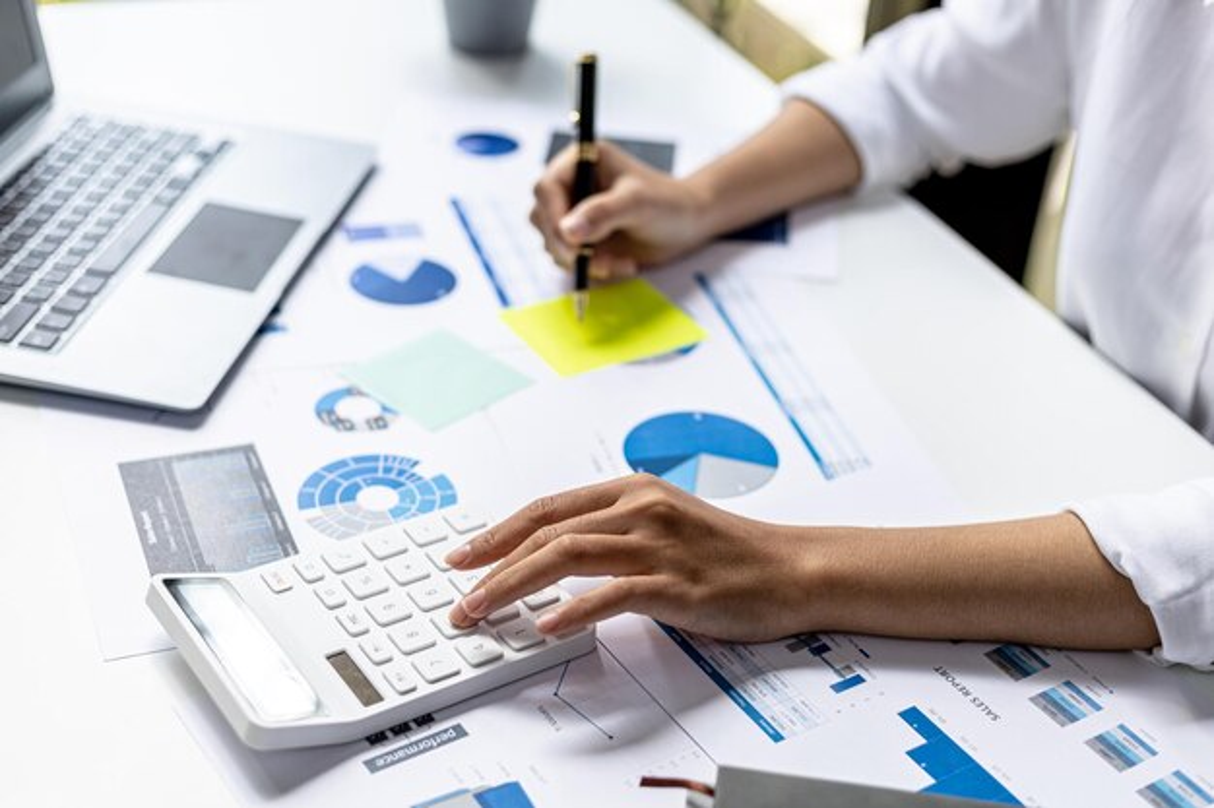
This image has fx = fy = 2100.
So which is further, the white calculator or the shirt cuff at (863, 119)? the shirt cuff
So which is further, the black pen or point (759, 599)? the black pen
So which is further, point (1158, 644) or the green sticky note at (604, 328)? the green sticky note at (604, 328)
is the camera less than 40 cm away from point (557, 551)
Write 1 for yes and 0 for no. 0
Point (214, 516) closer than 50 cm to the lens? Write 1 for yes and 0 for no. 0
